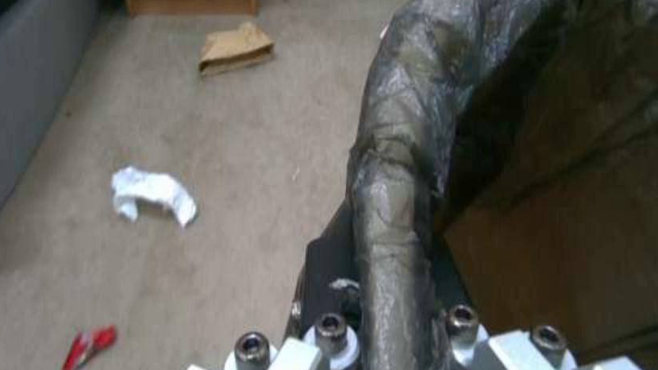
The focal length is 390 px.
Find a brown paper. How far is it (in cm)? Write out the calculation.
Pixel: (241, 48)
Endpoints: (201, 56), (270, 38)
Size in pixels = sqrt((270 - 201)^2 + (56 - 38)^2) = 71 px
Actual size ≈ 18.3 cm
Distance = focal length * actual size / size in pixels = 390 * 18.3 / 71 = 100.5 cm
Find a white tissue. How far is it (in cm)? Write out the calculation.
Pixel: (132, 184)
Endpoints: (114, 192), (193, 200)
Size in pixels = sqrt((193 - 114)^2 + (200 - 192)^2) = 79 px
Actual size ≈ 14.5 cm
Distance = focal length * actual size / size in pixels = 390 * 14.5 / 79 = 71.6 cm
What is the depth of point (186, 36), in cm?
110.6
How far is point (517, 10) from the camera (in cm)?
13.4
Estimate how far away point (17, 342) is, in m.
0.554
